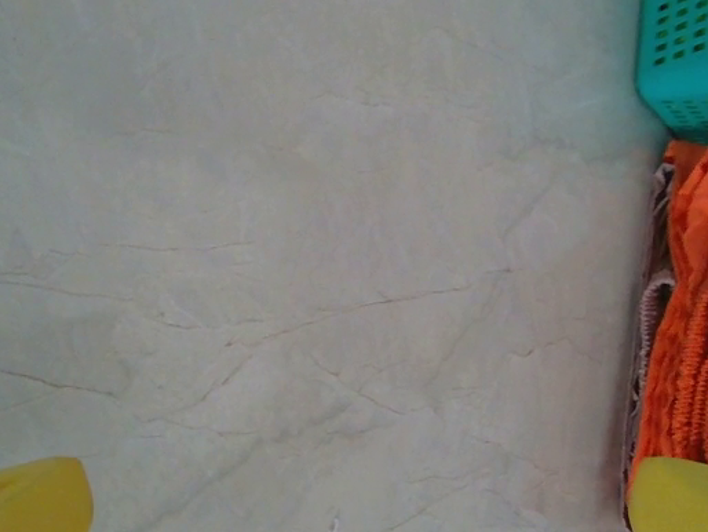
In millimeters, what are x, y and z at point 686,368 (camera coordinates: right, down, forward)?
(230, 71, 369)

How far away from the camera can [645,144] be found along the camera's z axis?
17.09 inches

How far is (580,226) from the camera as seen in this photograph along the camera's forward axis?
13.92 inches

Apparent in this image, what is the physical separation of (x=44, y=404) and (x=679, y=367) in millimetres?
390

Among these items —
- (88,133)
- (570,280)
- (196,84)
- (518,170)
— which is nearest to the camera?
(88,133)

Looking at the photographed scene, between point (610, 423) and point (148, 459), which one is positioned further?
point (610, 423)

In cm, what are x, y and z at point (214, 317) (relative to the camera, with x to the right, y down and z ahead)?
(-4.4, 1.6, 17.1)

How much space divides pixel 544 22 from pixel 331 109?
18.4 centimetres

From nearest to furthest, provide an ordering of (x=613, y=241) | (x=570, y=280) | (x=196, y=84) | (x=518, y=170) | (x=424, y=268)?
(x=196, y=84), (x=424, y=268), (x=518, y=170), (x=570, y=280), (x=613, y=241)

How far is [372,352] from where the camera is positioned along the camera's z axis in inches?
8.67

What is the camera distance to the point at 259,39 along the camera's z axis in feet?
0.597

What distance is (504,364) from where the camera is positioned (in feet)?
0.955

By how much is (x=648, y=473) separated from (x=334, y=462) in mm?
137

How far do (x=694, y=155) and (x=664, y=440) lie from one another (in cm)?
22.3

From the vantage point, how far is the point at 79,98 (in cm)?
14.3

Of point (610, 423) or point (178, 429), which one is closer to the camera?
point (178, 429)

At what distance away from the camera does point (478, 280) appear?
0.892ft

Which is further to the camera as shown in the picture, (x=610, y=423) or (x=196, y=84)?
(x=610, y=423)

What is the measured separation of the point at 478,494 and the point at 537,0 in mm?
275

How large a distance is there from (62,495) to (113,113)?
0.103 metres

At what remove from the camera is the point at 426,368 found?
9.62 inches

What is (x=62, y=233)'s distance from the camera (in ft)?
0.461

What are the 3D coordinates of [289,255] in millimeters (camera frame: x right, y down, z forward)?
(-23, -4, 191)
